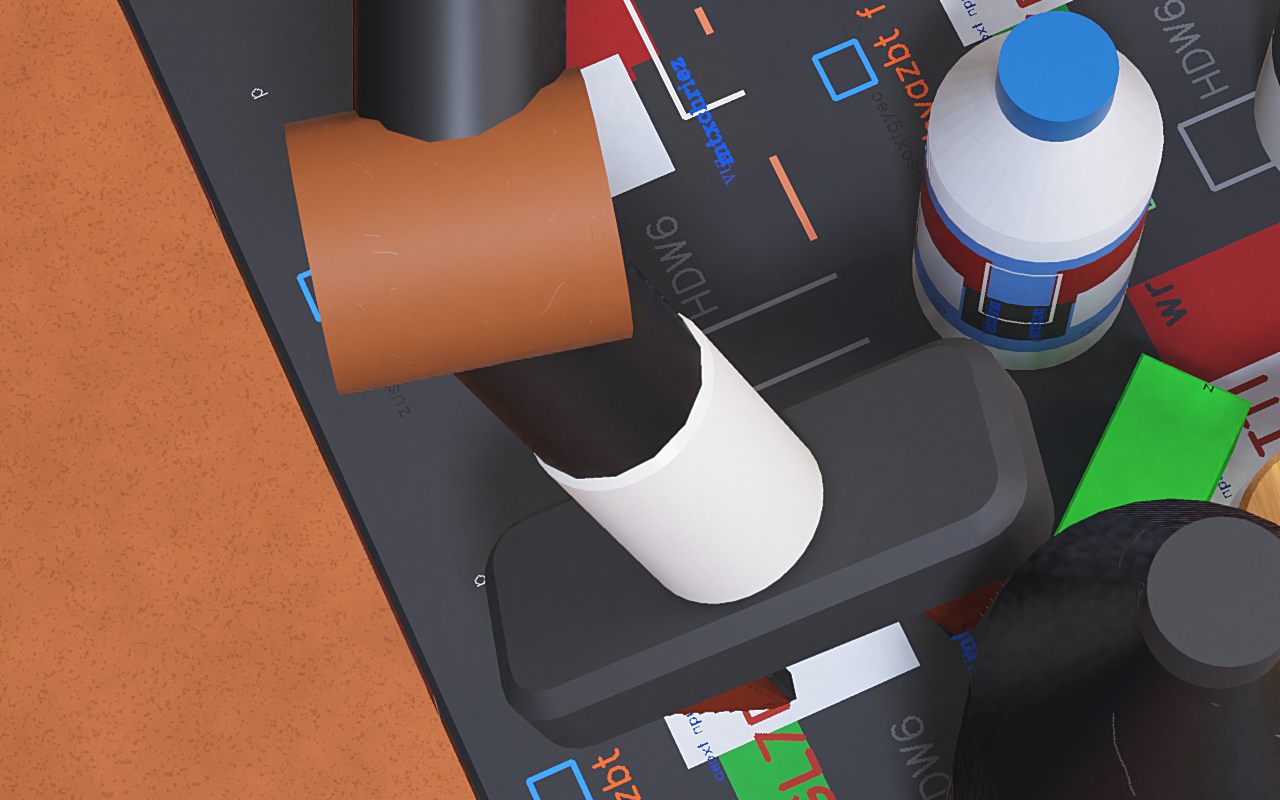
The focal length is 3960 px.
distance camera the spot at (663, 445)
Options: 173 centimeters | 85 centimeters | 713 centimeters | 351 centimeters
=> 85 centimeters
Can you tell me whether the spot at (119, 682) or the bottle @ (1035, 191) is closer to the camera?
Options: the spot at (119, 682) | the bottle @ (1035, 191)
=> the bottle @ (1035, 191)
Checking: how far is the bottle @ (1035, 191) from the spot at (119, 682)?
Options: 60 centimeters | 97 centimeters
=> 97 centimeters
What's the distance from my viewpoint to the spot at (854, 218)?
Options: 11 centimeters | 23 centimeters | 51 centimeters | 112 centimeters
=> 112 centimeters
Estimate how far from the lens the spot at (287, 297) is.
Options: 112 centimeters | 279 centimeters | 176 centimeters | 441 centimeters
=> 112 centimeters
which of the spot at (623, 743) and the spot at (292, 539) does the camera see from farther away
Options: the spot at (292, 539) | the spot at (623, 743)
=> the spot at (292, 539)
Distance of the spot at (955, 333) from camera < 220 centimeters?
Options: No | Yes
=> Yes
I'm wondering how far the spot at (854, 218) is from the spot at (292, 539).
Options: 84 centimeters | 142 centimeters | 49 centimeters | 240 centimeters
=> 84 centimeters
